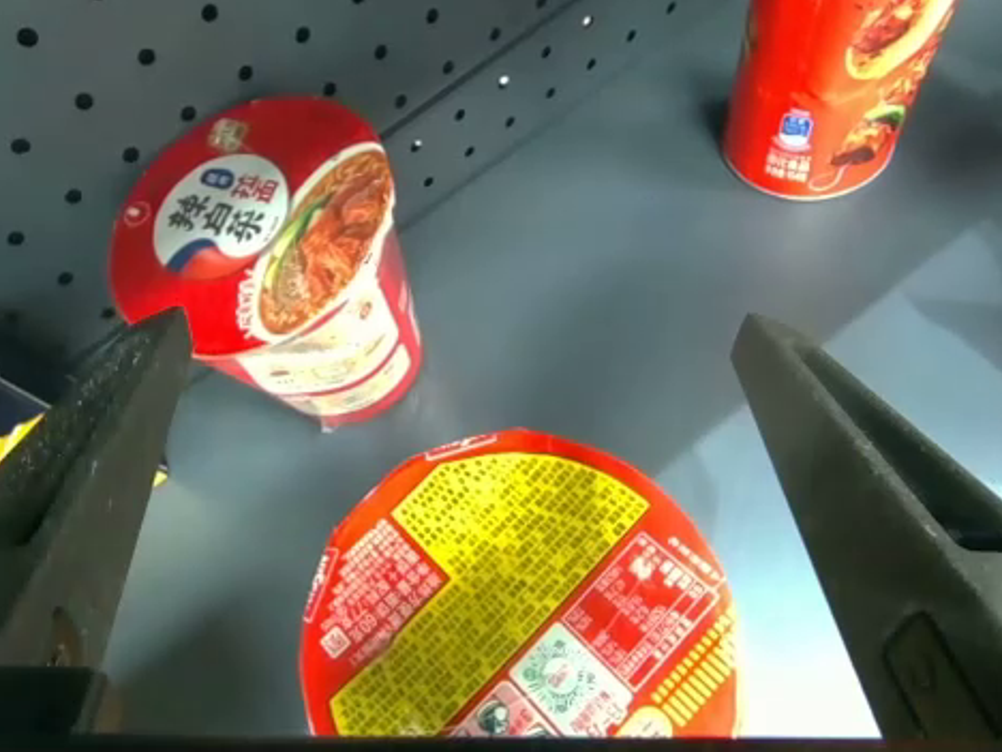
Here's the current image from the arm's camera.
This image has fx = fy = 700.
(1) Would you mind estimating how wide the red can seen at (251, 234) is? Roughly is fine. Write numbers in words.
Solution: Four inches
